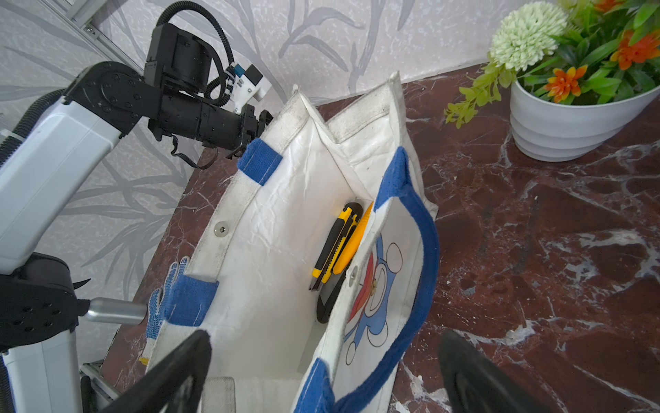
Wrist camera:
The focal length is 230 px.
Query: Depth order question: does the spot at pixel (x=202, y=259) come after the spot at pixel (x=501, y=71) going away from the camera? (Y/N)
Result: N
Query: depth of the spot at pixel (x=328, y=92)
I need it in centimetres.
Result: 62.6 cm
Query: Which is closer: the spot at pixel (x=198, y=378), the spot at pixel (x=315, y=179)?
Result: The spot at pixel (x=198, y=378)
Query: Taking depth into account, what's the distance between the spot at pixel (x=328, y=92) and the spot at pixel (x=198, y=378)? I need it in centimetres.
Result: 64.6 cm
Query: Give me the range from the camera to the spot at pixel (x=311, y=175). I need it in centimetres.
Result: 30.6 cm
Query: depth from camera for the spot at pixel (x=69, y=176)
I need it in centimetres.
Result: 26.3 cm
